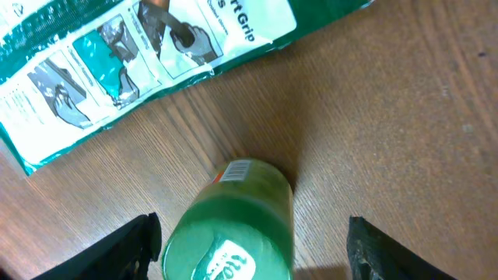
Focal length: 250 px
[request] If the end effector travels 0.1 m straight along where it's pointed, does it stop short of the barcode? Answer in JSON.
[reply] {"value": false}
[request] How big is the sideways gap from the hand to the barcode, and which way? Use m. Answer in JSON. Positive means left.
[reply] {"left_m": 0.007}
